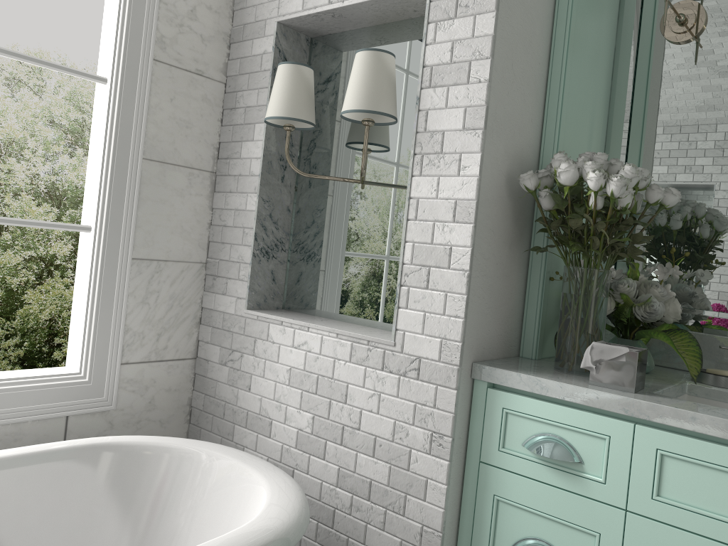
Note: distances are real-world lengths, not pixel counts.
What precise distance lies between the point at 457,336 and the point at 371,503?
604mm

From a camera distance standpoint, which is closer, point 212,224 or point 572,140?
point 572,140

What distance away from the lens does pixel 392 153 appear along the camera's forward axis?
2204mm

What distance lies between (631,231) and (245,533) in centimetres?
129

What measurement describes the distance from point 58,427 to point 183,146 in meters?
1.09

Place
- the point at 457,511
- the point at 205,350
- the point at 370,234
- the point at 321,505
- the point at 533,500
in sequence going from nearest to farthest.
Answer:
the point at 533,500 → the point at 457,511 → the point at 321,505 → the point at 370,234 → the point at 205,350

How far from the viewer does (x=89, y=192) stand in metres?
2.22

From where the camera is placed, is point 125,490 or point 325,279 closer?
point 125,490

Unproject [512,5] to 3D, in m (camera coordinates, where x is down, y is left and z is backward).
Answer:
(-0.70, -0.43, -1.84)

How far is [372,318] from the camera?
2207 mm

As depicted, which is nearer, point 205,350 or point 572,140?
point 572,140

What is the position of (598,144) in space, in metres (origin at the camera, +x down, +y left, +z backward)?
(-0.37, -0.85, -2.28)

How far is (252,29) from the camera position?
8.08 feet

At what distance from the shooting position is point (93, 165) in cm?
222

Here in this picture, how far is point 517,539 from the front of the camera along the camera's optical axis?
170 cm

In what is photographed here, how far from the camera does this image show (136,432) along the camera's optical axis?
92.9 inches

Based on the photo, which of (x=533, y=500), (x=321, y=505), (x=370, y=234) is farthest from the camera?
(x=370, y=234)

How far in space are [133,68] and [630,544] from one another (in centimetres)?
212

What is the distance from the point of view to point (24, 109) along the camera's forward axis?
674cm

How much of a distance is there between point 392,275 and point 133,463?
3.34ft

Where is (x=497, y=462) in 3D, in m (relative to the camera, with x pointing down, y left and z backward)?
(0.60, -0.37, -1.75)

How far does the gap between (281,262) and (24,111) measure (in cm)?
561

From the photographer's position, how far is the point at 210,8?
247 centimetres
